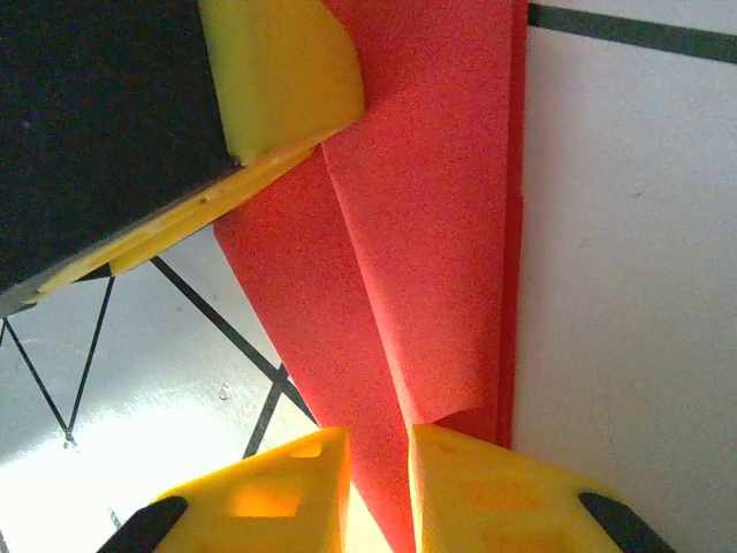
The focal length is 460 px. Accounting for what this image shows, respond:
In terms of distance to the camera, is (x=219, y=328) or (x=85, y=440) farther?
(x=85, y=440)

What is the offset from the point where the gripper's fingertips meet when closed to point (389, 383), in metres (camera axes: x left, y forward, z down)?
(-0.003, 0.010, -0.011)

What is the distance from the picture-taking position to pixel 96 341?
0.189m

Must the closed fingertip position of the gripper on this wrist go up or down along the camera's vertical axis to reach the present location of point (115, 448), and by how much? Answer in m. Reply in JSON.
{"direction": "down", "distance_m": 0.031}

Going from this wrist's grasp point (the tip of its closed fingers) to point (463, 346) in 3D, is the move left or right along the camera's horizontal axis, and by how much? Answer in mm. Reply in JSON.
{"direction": "right", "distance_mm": 17}

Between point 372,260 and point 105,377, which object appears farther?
point 105,377

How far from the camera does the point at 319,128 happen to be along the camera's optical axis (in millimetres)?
72

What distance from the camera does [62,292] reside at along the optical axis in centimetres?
21.0

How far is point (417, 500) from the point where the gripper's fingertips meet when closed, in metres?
0.013

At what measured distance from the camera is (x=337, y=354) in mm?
111

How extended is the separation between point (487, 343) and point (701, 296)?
0.117 feet

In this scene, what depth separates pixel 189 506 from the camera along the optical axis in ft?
0.203

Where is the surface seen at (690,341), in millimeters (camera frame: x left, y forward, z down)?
(-51, 71, 9)

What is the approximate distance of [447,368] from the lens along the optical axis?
0.093 meters

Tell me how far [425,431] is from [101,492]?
16.4cm

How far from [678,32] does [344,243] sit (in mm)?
72

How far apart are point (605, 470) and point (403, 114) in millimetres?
76

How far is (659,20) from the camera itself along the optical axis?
0.243 feet

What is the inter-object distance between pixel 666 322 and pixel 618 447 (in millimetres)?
22

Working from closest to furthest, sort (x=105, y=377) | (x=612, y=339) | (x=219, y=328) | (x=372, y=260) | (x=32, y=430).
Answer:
(x=612, y=339) → (x=372, y=260) → (x=219, y=328) → (x=105, y=377) → (x=32, y=430)

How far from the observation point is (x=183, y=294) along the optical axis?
0.152 meters

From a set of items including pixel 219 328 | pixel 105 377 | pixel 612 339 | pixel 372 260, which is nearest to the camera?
pixel 612 339

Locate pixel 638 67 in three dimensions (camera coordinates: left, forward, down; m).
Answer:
(-0.045, 0.076, -0.036)

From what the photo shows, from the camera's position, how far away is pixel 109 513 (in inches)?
7.02

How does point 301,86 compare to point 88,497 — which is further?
point 88,497

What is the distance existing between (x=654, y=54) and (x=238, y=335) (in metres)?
0.118

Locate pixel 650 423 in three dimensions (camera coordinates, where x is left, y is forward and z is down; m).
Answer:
(-0.046, 0.073, 0.023)
